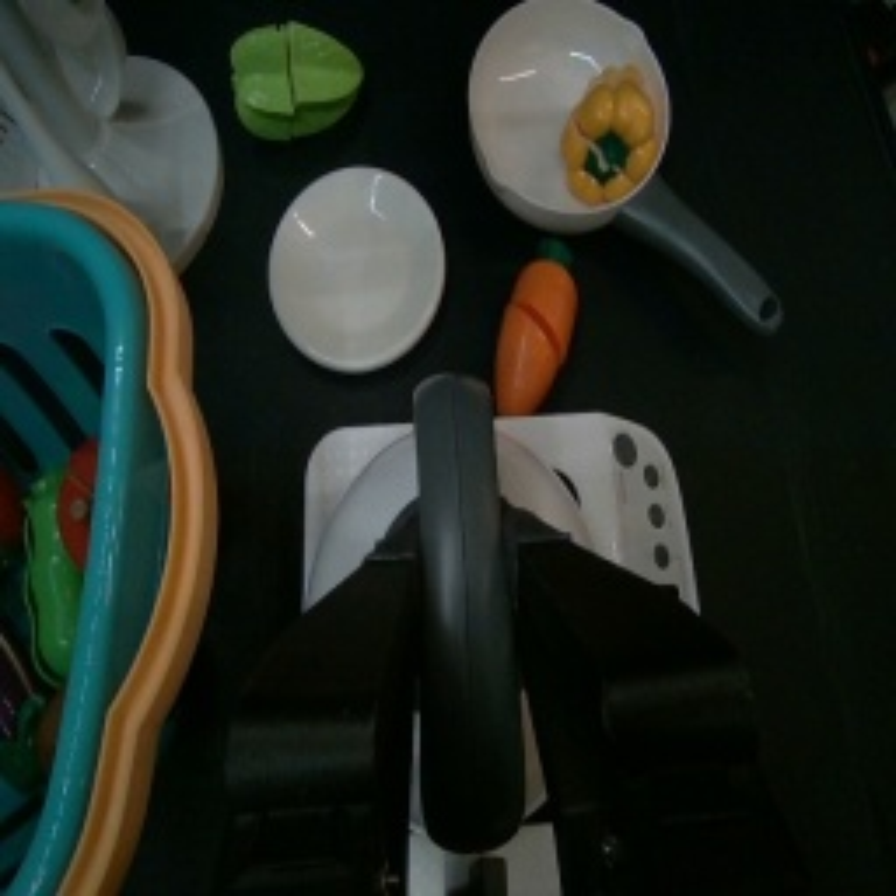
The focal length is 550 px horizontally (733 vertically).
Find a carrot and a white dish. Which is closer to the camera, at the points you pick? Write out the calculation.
Carrot: pixel (540, 316), depth ≈ 27.3 cm
White dish: pixel (355, 267), depth ≈ 30.9 cm
Compare the depths: 27.3 < 30.9
Answer: carrot
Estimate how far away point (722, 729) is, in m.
0.07
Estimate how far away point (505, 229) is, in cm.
32.0
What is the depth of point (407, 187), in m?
0.32
